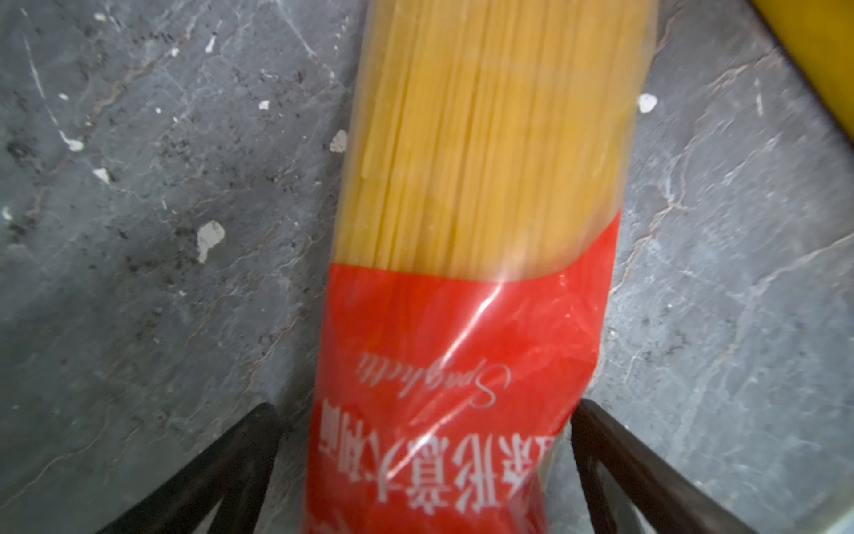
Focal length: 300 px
fingertip plane to the spaghetti bag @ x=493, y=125	17 mm
Aim at the spaghetti bag image vertical direction	up
the spaghetti bag lateral offset from jaws	17 mm to the right
